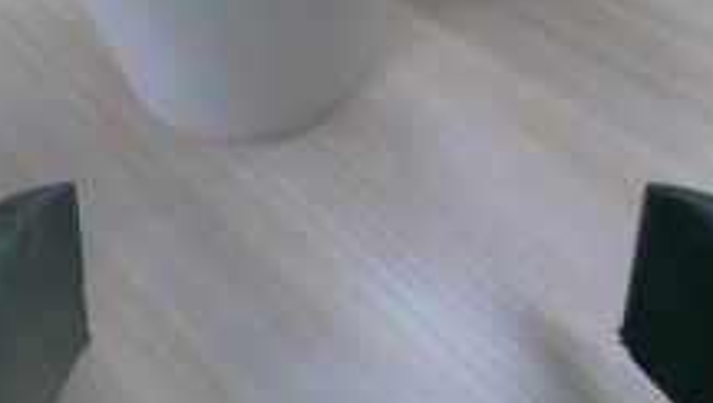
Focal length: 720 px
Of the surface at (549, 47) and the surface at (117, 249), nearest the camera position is the surface at (117, 249).
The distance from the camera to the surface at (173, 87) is 5.1 inches.
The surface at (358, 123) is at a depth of 5.7 inches.
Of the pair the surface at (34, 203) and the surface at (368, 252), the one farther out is the surface at (368, 252).
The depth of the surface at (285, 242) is 5.2 inches.
